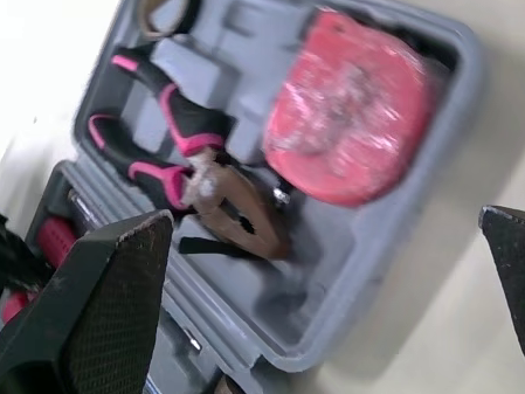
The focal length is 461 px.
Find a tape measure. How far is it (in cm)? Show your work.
Position in the image: (348, 121)
Edge pixels: (312, 196), (388, 34)
Apparent span = √((388 − 312)² + (196 − 34)²) = 179 px
Real span ≈ 5.4 cm
Distance = focal length × real span ÷ apparent span = 461 × 5.4 ÷ 179 = 13.9 cm
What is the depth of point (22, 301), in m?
0.265
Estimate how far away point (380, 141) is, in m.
0.134
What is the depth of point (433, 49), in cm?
13.6
